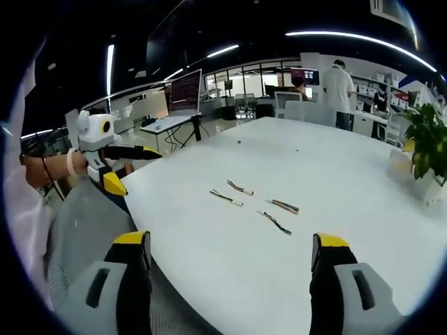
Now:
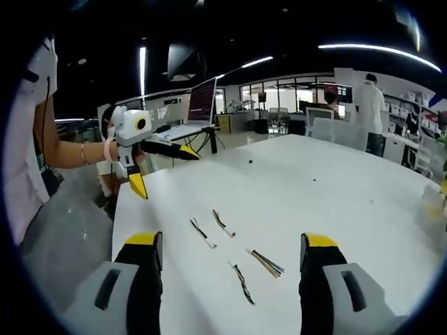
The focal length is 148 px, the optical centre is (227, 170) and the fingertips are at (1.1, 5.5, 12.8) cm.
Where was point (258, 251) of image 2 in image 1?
[276, 200]
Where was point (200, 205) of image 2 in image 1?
[213, 179]
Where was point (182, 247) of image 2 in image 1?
[214, 212]
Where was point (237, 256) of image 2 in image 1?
[262, 206]
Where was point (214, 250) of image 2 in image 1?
[242, 207]
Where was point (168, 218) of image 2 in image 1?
[187, 193]
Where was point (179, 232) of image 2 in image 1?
[203, 201]
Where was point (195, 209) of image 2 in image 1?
[210, 183]
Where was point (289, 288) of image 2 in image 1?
[307, 220]
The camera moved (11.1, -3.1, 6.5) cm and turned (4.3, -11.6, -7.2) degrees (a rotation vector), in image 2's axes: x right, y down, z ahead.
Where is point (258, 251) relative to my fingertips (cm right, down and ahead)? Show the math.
Match in image 1: (276, 200)
Lens distortion: large, but it mostly cancels out here
Without the rotation = (276, 200) rotated by (-4.3, 11.6, 7.2) degrees = (308, 224)
Parallax in x = 308 - 258 = 50 px
Pixels from centre = 308 - 227 = 81 px
Depth = (focal length * move right - pixels from centre * move ahead) / parallax = (148 * 11.1 - 81 * 6.5) / 50 = (1642.8 - 526.5) / 50 = 1116.3 / 50 = 22.3 cm
Right of the camera ≈ 5.2 cm
Down from the camera ≈ 14.1 cm
Offset = (right, down, depth) - fingertips = (5.2, 14.1, 22.3) - (1.1, 5.5, 12.8) = (4.1, 8.6, 9.5) cm
Between the fingers? no
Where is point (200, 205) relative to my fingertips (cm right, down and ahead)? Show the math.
Match in image 1: (213, 179)
Lens distortion: small
Without the rotation = (213, 179) rotated by (-4.3, 11.6, 7.2) degrees = (241, 190)
Parallax in x = 241 - 200 = 41 px
Pixels from centre = 241 - 227 = 14 px
Depth = (focal length * move right - pixels from centre * move ahead) / parallax = (148 * 11.1 - 14 * 6.5) / 41 = (1642.8 - 91) / 41 = 1551.8 / 41 = 37.8 cm
Right of the camera ≈ -7.1 cm
Down from the camera ≈ 9.3 cm
Offset = (right, down, depth) - fingertips = (-7.1, 9.3, 37.8) - (1.1, 5.5, 12.8) = (-8.2, 3.8, 25.0) cm
Between the fingers? no
